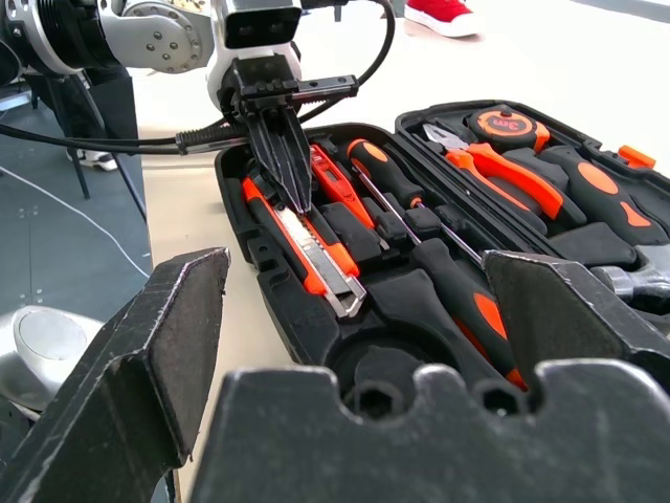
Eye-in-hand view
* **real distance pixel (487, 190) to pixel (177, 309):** 24.4 centimetres
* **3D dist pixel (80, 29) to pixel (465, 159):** 28.8 centimetres
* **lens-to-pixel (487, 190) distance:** 27.1 centimetres
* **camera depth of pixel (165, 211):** 29.3 centimetres
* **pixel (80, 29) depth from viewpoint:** 28.7 centimetres
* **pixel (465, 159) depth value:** 30.2 centimetres
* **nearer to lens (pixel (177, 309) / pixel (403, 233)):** Pixel (177, 309)
